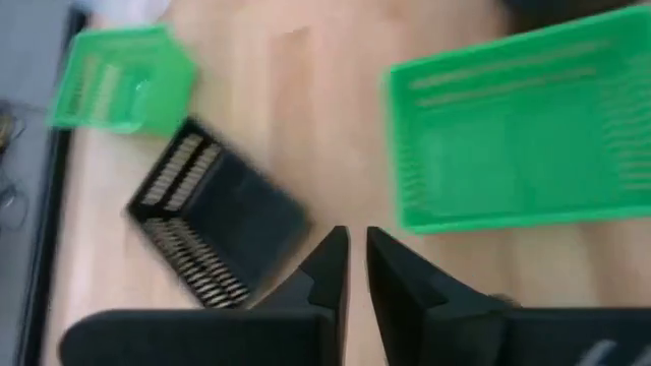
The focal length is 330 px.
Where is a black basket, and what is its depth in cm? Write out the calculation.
Location: (222, 223)
Edges: (149, 172), (271, 271)
Span in the image = sqrt((271 - 149)**2 + (271 - 172)**2) = 157 px
Actual span ~ 14.4 cm
Distance = focal length * actual span / span in the image = 330 * 14.4 / 157 = 30.3 cm
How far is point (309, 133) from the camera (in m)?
0.31
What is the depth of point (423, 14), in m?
0.29
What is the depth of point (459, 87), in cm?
24.2
